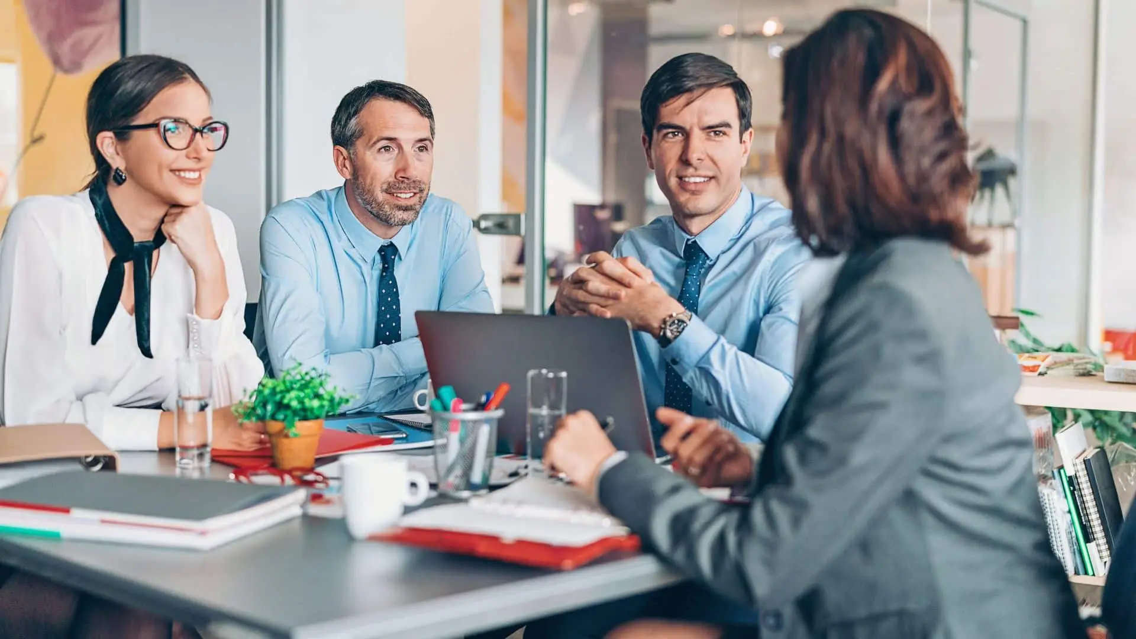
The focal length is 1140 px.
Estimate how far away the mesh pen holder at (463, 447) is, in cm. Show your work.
Endpoints: (467, 410), (467, 497)
True span ≈ 11.9 cm
Span in the image = 497 − 410 = 87 px
Depth = focal length × true span ÷ span in the image = 1140 × 11.9 ÷ 87 = 155.9 cm
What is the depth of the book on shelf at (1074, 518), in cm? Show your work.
Endpoints: (1061, 466), (1090, 575)
True span ≈ 27.3 cm
Span in the image = √((1090 − 1061)² + (575 − 466)²) = 113 px
Depth = focal length × true span ÷ span in the image = 1140 × 27.3 ÷ 113 = 275.4 cm
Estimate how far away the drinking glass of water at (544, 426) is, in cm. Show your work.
Endpoints: (544, 368), (543, 472)
True span ≈ 15.3 cm
Span in the image = √((544 − 543)² + (472 − 368)²) = 104 px
Depth = focal length × true span ÷ span in the image = 1140 × 15.3 ÷ 104 = 167.7 cm
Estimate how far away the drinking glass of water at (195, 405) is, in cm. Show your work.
Endpoints: (193, 355), (193, 469)
True span ≈ 17.4 cm
Span in the image = 469 − 355 = 114 px
Depth = focal length × true span ÷ span in the image = 1140 × 17.4 ÷ 114 = 174.0 cm
